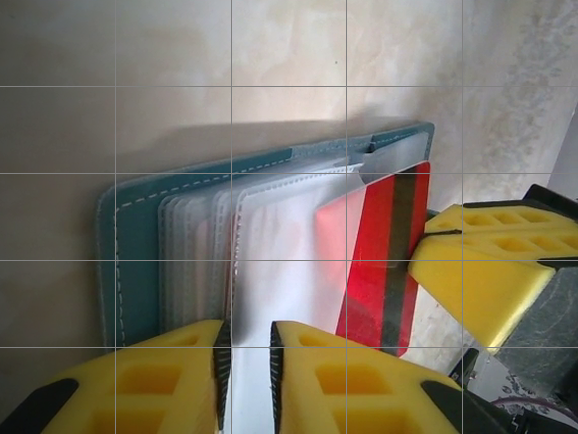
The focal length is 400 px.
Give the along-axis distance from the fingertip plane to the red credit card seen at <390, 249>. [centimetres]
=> 4.6
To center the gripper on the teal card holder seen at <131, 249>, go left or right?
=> left
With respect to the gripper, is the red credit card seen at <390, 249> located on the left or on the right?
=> right
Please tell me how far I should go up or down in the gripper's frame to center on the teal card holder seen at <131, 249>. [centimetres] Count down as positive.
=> -2.5
